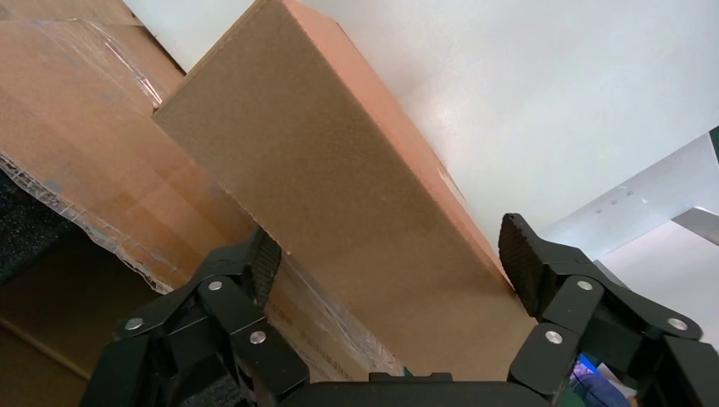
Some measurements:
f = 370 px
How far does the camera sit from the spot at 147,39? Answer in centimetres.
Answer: 31 cm
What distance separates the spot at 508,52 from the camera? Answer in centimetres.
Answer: 34 cm
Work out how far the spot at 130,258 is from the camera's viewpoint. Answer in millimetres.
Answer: 174 mm
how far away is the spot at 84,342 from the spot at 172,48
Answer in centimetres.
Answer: 33 cm
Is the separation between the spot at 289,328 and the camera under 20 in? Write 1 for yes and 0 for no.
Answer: 1
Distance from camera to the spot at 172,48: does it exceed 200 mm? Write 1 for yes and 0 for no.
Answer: 1
